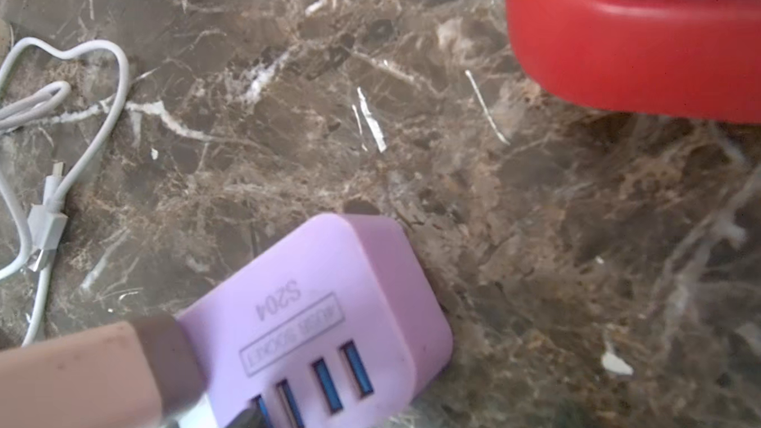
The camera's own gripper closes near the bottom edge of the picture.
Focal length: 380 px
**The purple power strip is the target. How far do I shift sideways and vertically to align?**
Move 2.1 cm left and 2.6 cm up.

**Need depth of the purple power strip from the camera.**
Close to 9.6 cm.

